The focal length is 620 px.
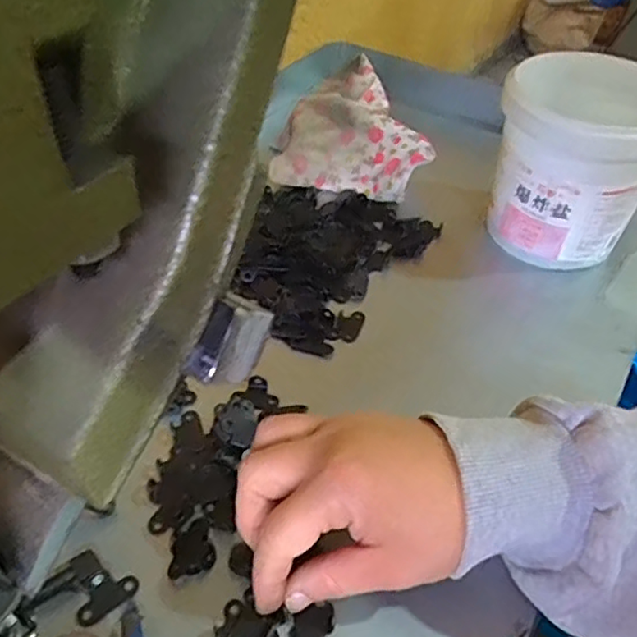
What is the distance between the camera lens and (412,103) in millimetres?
660

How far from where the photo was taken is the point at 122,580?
29.5cm

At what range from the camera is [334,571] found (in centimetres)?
27.0

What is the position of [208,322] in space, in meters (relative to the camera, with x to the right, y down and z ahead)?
(-0.026, 0.001, 0.146)

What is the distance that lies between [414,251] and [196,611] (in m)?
0.31

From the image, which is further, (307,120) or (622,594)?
(307,120)

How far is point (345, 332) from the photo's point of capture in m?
0.42

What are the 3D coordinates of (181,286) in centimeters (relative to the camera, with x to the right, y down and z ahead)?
(-3.0, -0.7, 13.7)

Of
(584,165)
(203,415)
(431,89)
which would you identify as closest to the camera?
(203,415)

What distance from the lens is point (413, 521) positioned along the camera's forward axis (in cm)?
24.5

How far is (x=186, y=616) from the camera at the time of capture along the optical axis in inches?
11.24

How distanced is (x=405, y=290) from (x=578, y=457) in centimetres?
21.8

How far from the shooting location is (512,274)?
469mm

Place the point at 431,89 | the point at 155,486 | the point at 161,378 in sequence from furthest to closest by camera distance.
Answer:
the point at 431,89, the point at 155,486, the point at 161,378

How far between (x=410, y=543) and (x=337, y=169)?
361mm

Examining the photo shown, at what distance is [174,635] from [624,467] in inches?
8.20

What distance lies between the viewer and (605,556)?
0.25m

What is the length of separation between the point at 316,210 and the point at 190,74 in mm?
384

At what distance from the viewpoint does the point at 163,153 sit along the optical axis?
0.13 meters

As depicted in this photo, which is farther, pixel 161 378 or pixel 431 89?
pixel 431 89

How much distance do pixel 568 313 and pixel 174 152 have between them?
14.97 inches

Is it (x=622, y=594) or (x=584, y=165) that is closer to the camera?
(x=622, y=594)

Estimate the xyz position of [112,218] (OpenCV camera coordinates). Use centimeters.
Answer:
(-3.7, -1.8, 11.1)
